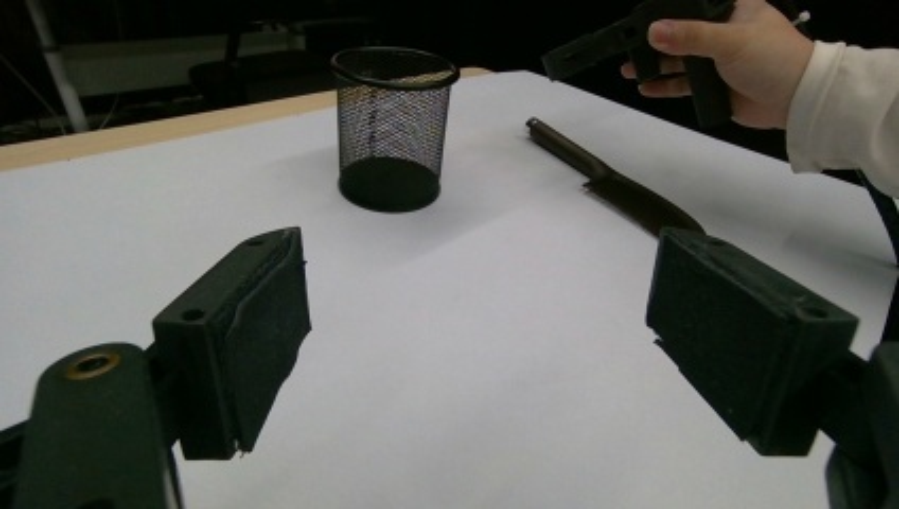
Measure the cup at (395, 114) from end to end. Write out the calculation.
Actual span: about 12.6 cm
Endpoints: (395, 47), (395, 211)
Apparent span = 211 - 47 = 164 px
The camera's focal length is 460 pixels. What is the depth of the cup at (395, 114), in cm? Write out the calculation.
Depth = focal length * actual span / apparent span = 460 * 12.6 / 164 = 35.3 cm
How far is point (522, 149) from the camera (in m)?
0.477
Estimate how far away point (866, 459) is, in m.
0.064
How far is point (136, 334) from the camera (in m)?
0.235
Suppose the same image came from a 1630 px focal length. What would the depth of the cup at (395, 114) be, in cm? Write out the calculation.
Depth = focal length * actual span / apparent span = 1630 * 12.6 / 164 = 125.2 cm
